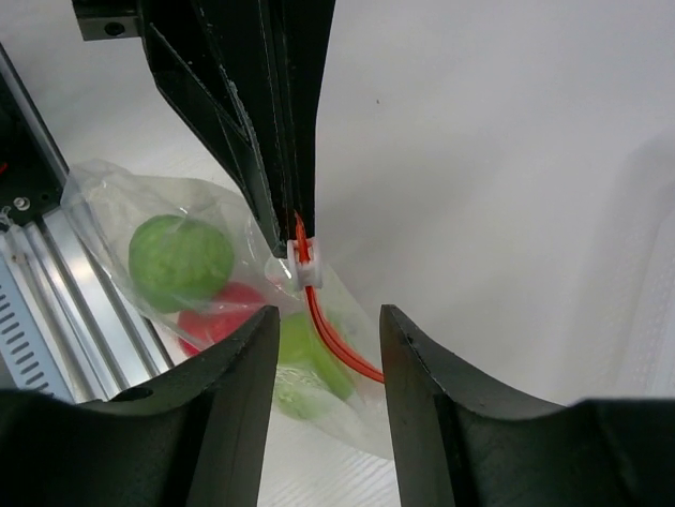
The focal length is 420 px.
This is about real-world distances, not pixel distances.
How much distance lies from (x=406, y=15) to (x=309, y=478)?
0.490 m

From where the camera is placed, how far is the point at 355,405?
0.376m

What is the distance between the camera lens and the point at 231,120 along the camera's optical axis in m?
0.129

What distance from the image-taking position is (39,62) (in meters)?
0.459

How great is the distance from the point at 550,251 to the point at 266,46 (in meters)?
0.388

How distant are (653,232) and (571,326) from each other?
13.2cm

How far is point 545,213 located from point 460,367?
0.384 m

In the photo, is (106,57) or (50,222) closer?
(50,222)

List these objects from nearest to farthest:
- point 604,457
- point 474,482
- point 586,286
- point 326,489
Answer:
point 604,457 → point 474,482 → point 326,489 → point 586,286

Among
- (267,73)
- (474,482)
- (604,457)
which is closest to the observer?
(604,457)

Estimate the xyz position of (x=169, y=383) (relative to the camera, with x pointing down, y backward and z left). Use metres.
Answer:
(0.025, -0.081, 0.033)

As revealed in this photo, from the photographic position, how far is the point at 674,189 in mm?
427

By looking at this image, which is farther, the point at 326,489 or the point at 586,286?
the point at 586,286

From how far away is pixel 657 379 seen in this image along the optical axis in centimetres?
38.6

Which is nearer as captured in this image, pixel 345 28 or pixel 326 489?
pixel 326 489

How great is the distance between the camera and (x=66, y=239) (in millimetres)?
418

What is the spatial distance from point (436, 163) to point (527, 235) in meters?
0.116

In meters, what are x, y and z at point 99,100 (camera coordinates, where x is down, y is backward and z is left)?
(-0.165, -0.450, 0.257)

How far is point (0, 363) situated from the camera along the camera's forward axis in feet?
1.289

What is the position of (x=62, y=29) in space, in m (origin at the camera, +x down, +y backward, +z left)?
(-0.251, -0.467, 0.308)

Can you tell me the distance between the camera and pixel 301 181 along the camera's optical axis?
126 millimetres

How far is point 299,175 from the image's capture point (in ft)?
0.410

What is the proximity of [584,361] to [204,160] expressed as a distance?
424 millimetres
